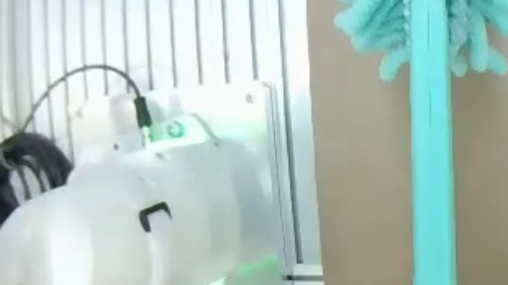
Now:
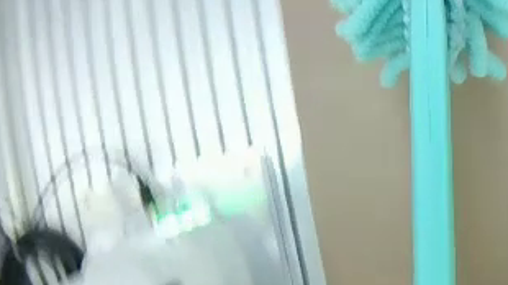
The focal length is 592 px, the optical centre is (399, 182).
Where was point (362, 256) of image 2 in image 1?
[356, 197]
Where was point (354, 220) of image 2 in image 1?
[352, 159]
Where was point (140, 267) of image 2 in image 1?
[126, 186]
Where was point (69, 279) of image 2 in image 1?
[52, 190]
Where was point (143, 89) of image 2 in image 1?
[151, 9]
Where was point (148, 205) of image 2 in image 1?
[143, 126]
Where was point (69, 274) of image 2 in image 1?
[53, 185]
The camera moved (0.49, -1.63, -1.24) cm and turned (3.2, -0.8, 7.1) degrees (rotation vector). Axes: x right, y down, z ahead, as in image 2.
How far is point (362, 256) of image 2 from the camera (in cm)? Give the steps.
Same point in image 1: (356, 197)
Lens distortion: small
Corrected for the turn = (356, 197) rotated by (-3.2, 0.8, -7.1) degrees = (368, 235)
Disparity in y = 235 − 256 = -21 px
Pixels from centre = 235 − 182 = 53 px
Depth = (focal length × move down − pixels from centre × move ahead) / disparity = (592 × (-1.63) − 53 × (-1.24)) / (-21) = (-964.96 − (-65.72)) / (-21) = -899.24 / (-21) = 42.8 cm
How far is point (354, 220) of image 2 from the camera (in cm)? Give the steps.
Same point in image 1: (352, 159)
Lens distortion: small
Corrected for the turn = (352, 159) rotated by (-3.2, 0.8, -7.1) degrees = (360, 197)
Disparity in y = 197 − 220 = -23 px
Pixels from centre = 197 − 182 = 15 px
Depth = (focal length × move down − pixels from centre × move ahead) / disparity = (592 × (-1.63) − 15 × (-1.24)) / (-23) = (-964.96 − (-18.6)) / (-23) = -946.36 / (-23) = 41.1 cm
